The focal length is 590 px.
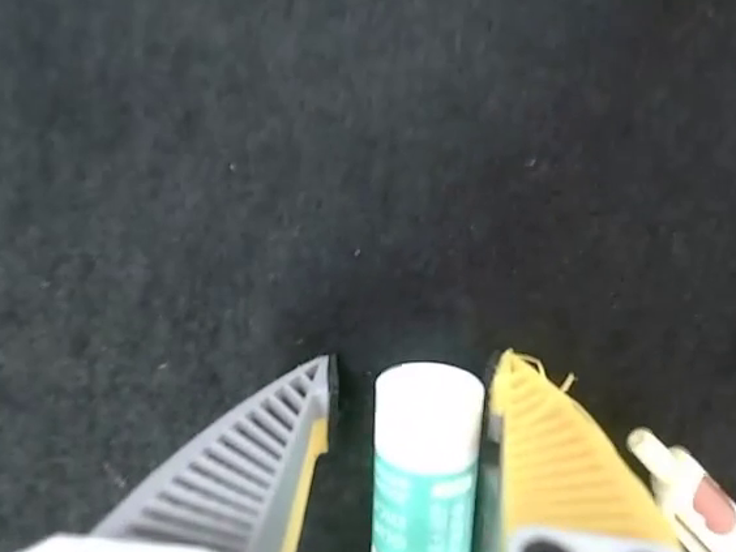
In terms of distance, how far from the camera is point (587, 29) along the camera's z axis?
135 millimetres

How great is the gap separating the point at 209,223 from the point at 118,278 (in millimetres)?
24

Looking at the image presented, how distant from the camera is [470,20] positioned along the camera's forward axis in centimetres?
13.2

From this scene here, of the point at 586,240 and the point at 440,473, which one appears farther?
the point at 586,240

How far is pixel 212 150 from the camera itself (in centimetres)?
13.3

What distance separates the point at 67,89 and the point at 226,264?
5.0 centimetres

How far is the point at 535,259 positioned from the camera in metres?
0.145

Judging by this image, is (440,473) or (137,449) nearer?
(440,473)

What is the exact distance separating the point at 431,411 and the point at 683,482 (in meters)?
0.076

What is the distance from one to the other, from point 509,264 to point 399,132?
0.137ft

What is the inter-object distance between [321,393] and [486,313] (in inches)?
2.00

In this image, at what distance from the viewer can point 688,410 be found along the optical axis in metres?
0.156

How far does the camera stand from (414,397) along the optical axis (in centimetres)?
10.9

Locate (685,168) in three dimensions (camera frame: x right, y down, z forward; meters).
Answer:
(0.077, -0.026, 0.143)

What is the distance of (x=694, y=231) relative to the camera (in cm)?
14.7

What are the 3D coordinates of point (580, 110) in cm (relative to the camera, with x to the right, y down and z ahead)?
(5.0, -3.9, 13.8)

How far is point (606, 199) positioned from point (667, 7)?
0.045 metres

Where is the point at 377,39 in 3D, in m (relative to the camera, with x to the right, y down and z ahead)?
(0.002, -0.053, 0.132)

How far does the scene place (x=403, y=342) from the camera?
0.147 m

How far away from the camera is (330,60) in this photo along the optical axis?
13.2 centimetres
